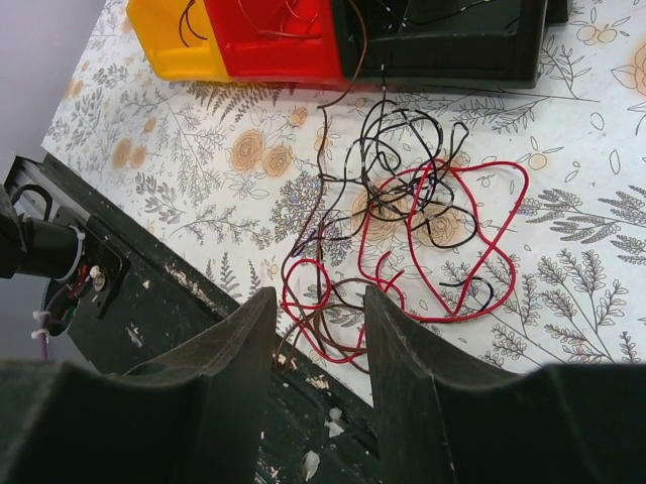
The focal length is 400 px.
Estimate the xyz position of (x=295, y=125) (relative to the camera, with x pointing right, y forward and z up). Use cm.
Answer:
(-2.3, 32.3, 9.9)

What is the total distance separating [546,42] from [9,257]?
477 millimetres

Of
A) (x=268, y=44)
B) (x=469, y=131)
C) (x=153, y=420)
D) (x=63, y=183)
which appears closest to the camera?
(x=153, y=420)

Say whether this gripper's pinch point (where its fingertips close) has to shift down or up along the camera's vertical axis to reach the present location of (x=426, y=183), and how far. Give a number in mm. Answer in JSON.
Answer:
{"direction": "up", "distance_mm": 58}

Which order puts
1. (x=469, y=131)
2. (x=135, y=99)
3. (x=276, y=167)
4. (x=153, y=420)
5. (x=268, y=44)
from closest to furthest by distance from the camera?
(x=153, y=420), (x=469, y=131), (x=268, y=44), (x=276, y=167), (x=135, y=99)

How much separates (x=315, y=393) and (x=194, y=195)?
21.8 centimetres

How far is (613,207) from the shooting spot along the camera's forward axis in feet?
0.630

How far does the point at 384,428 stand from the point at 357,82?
0.226 metres

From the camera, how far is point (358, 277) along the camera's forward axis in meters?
0.260

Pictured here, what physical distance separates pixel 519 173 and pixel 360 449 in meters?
0.185

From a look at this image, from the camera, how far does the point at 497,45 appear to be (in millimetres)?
198

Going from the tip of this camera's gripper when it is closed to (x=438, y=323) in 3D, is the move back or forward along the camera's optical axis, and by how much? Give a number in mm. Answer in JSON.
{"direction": "forward", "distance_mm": 75}

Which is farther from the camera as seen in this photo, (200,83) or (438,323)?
(200,83)

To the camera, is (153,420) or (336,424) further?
(336,424)

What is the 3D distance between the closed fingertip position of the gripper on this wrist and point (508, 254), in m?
0.121

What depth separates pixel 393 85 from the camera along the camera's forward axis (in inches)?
10.98

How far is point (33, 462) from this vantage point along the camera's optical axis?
3.1 centimetres

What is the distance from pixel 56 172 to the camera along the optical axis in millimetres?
577

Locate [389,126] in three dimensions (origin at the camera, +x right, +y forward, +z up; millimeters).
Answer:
(45, 273, 83)

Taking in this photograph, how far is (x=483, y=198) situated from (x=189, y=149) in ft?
0.958

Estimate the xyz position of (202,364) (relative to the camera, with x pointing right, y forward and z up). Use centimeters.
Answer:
(-2.4, 7.7, -2.3)

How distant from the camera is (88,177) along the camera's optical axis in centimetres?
50.7

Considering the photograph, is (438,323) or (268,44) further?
(268,44)

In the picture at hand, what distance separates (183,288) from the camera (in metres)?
0.365

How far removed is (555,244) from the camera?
202 mm

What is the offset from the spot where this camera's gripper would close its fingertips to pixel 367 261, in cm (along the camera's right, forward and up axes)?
(3.0, 10.9, 0.9)

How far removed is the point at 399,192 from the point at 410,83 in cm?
6.8
